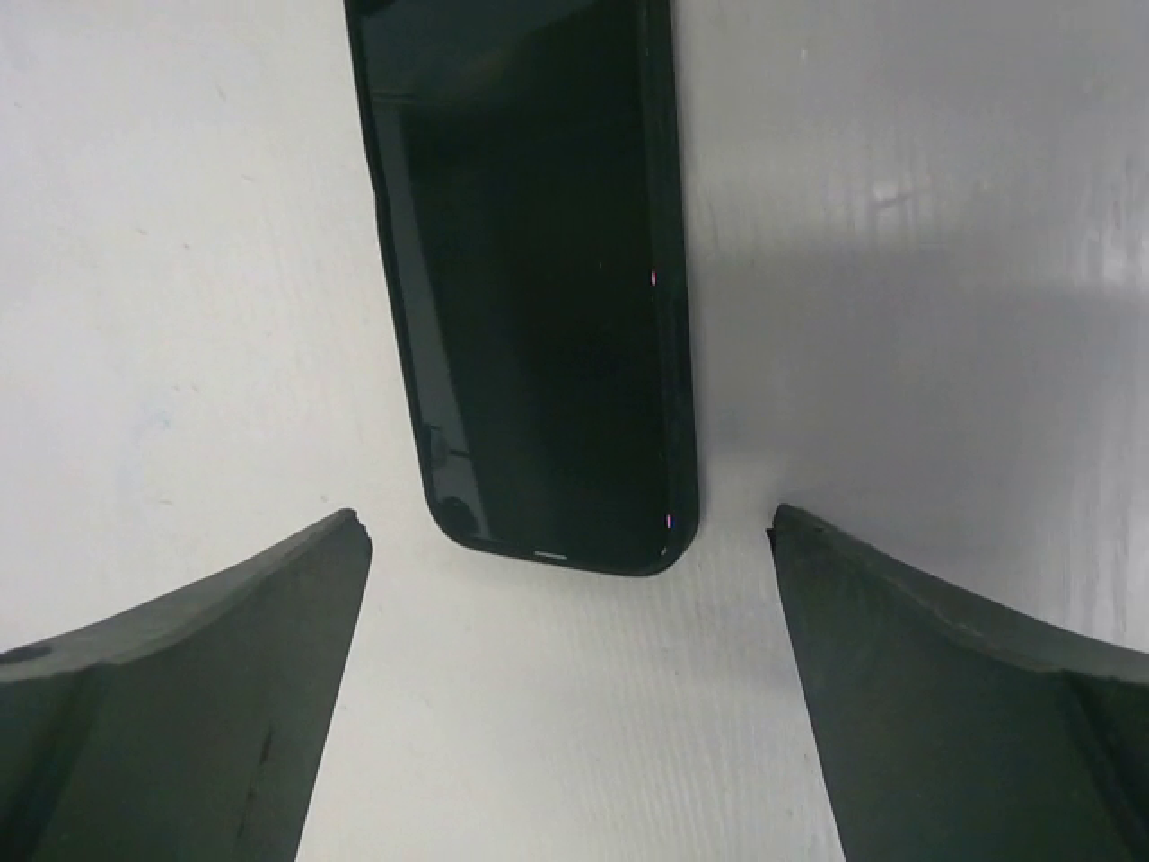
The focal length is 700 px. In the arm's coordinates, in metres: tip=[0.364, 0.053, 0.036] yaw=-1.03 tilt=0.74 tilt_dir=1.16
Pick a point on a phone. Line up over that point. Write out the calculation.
Phone: pixel (521, 117)
Where the gripper would land: (608, 495)
Offset right in the picture ~ -0.020 m
Offset up in the picture ~ 0.083 m
Picture right, in the arm's axes = (cos(yaw), sin(yaw)) = (cos(-1.03), sin(-1.03)) = (0.515, -0.857)
Picture up, in the arm's axes = (-sin(yaw), cos(yaw)) = (0.857, 0.515)
Move = offset right * picture right + offset up * picture up = -0.020 * (0.515, -0.857) + 0.083 * (0.857, 0.515) = (0.061, 0.060) m
New position = tip + move = (0.364, 0.053) + (0.061, 0.060) = (0.425, 0.113) m
Distance to move = sqrt(0.061**2 + 0.060**2) = 0.086 m
Lined up already (within 0.02 m)? 0.086 >= 0.02, so no
